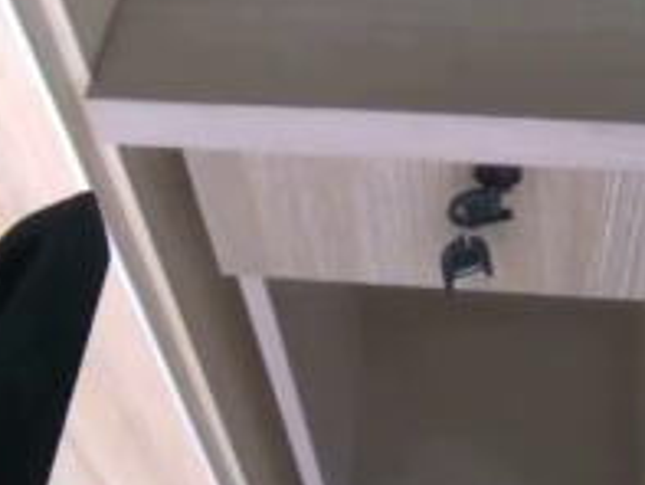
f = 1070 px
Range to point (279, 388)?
about 733 millimeters
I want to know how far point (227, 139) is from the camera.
about 484 millimeters
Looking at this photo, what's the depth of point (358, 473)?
about 1013 millimeters
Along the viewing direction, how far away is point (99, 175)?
about 522 millimeters
